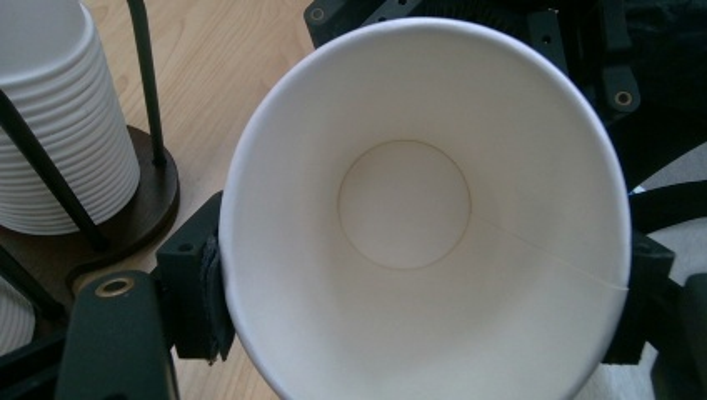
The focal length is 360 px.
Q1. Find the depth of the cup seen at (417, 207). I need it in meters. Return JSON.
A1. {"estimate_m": 0.10}

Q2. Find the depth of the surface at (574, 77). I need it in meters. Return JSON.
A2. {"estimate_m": 0.13}

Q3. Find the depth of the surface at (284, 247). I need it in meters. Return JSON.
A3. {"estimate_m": 0.08}

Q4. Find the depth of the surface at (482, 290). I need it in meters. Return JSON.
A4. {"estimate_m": 0.08}

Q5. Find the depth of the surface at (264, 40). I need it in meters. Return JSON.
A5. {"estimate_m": 0.36}

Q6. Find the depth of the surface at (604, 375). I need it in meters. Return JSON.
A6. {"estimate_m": 0.21}

